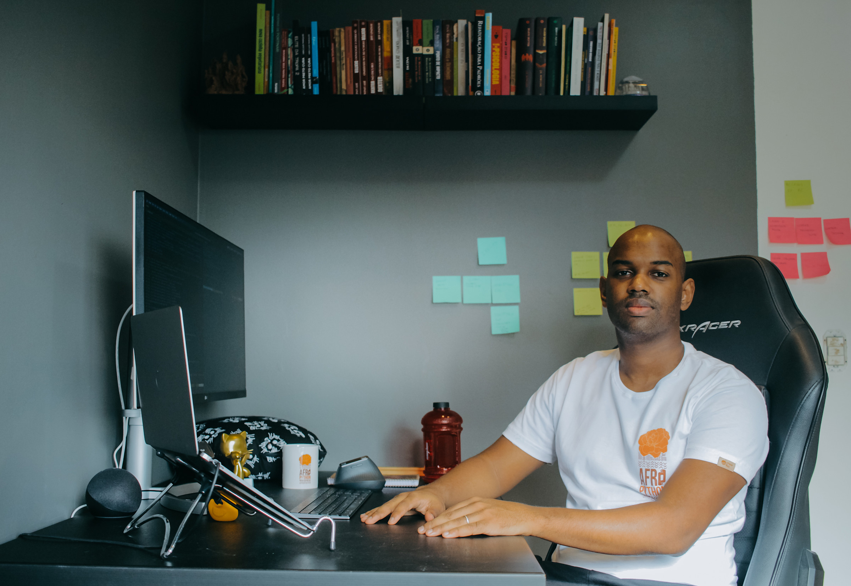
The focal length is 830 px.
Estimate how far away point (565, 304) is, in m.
2.298
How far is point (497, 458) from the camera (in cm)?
176.3
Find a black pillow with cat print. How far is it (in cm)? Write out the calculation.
Location: (258, 441)
Endpoints: (195, 431), (326, 451)
Size in the image = √((326 - 195)² + (451 - 431)²) = 133 px
Actual size ≈ 29.3 cm
Distance = focal length × actual size / size in the image = 830 × 29.3 / 133 = 182.8 cm
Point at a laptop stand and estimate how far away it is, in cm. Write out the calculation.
Location: (224, 491)
Endpoints: (160, 492), (332, 519)
Size in the image = √((332 - 160)² + (519 - 492)²) = 174 px
Actual size ≈ 26.3 cm
Distance = focal length × actual size / size in the image = 830 × 26.3 / 174 = 125.5 cm
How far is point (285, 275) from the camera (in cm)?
231.7
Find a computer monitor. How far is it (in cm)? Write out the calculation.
Location: (194, 289)
Endpoints: (146, 192), (238, 396)
Size in the image = √((238 - 146)² + (396 - 192)²) = 224 px
Actual size ≈ 45.3 cm
Distance = focal length × actual size / size in the image = 830 × 45.3 / 224 = 167.9 cm
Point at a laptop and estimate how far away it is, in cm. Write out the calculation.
Location: (179, 411)
Endpoints: (130, 319), (295, 531)
Size in the image = √((295 - 130)² + (531 - 319)²) = 269 px
Actual size ≈ 40.9 cm
Distance = focal length × actual size / size in the image = 830 × 40.9 / 269 = 126.2 cm
